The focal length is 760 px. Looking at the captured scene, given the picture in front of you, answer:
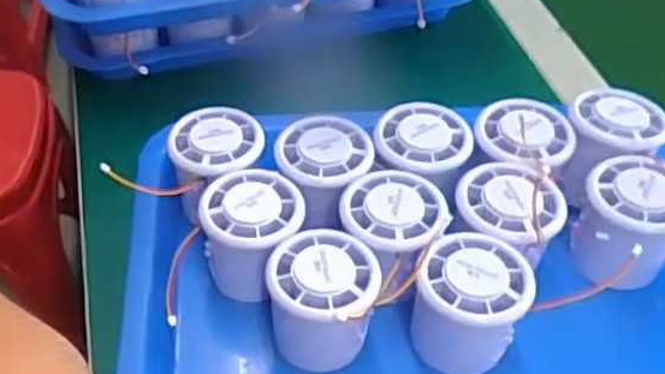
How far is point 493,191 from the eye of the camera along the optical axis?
0.43 metres

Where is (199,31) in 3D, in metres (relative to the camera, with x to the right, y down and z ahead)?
(-0.099, -0.113, 0.560)

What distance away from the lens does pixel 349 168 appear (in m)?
0.44

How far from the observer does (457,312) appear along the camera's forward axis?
1.231ft

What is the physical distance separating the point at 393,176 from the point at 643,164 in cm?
13.7

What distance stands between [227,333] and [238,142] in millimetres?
114

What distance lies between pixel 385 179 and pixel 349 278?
0.07 m

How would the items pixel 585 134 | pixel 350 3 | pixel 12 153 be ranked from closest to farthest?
pixel 585 134 < pixel 350 3 < pixel 12 153

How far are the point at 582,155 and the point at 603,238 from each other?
0.194 feet

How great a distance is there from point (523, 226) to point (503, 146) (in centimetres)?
6.4

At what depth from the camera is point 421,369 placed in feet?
1.40

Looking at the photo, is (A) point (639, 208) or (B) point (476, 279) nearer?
(B) point (476, 279)

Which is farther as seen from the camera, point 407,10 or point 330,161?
point 407,10

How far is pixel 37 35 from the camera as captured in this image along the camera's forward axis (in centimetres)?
177.2

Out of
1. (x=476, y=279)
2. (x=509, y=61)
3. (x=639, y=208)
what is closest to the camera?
(x=476, y=279)

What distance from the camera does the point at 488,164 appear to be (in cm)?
44.2

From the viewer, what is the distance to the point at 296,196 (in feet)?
1.38

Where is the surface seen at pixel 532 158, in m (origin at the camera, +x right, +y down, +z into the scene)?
(0.110, -0.015, 0.445)

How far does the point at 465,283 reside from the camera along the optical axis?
38.1 centimetres

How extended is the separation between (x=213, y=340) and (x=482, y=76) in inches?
13.80

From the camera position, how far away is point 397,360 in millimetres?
429

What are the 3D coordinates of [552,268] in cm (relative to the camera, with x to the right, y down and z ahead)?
(12.6, 4.8, 45.9)

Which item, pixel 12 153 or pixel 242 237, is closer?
pixel 242 237
